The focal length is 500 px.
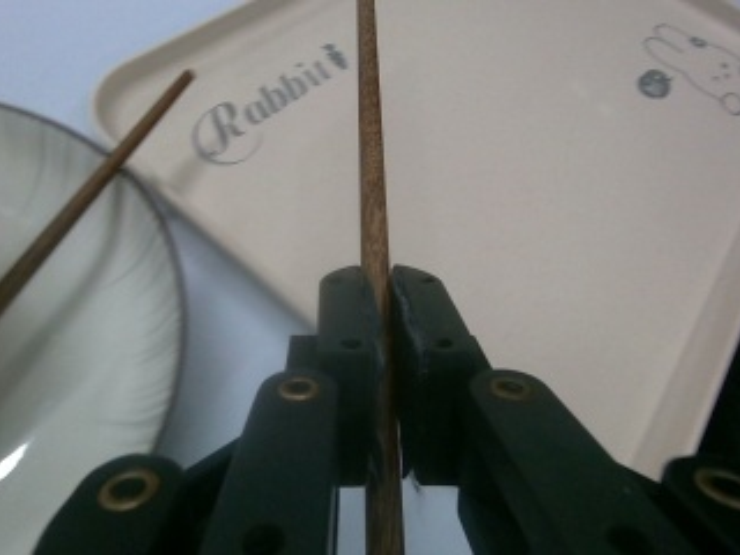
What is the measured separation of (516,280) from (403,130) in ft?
0.29

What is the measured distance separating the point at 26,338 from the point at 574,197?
9.22 inches

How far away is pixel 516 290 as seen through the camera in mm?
211

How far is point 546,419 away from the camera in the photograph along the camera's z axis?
0.220ft

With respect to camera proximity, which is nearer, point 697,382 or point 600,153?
point 697,382

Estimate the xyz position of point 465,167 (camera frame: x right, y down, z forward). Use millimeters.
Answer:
(44, -51, 239)

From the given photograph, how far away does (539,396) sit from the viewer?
72mm

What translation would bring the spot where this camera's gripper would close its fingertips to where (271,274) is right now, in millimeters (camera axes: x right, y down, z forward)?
(-37, -9, 73)

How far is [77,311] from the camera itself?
0.517 ft

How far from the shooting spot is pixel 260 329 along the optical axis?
17.8 centimetres

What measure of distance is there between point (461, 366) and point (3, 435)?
0.14 m

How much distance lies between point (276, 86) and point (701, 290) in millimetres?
216

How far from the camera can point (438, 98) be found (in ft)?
0.85

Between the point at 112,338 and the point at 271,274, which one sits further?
the point at 271,274

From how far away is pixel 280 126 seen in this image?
0.739ft

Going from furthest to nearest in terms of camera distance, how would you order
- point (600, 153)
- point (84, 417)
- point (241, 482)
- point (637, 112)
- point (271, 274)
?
point (637, 112)
point (600, 153)
point (271, 274)
point (84, 417)
point (241, 482)

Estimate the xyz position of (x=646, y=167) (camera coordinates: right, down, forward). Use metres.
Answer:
(0.142, -0.057, 0.270)

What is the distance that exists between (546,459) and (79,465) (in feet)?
0.43

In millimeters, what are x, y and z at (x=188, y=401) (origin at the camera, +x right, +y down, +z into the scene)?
(-59, 40, 159)

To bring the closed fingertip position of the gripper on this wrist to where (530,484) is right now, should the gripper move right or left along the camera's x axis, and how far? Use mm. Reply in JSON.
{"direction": "right", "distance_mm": 17}

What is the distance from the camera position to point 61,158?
0.16 meters

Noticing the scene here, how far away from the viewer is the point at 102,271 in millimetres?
162

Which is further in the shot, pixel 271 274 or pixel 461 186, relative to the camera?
pixel 461 186

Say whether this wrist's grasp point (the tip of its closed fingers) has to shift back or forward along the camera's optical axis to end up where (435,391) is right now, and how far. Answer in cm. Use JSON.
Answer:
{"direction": "back", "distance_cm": 3.5}

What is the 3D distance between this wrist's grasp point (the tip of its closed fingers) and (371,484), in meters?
0.04

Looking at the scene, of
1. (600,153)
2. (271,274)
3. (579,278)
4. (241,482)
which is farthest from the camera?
(600,153)

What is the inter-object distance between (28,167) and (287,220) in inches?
3.70
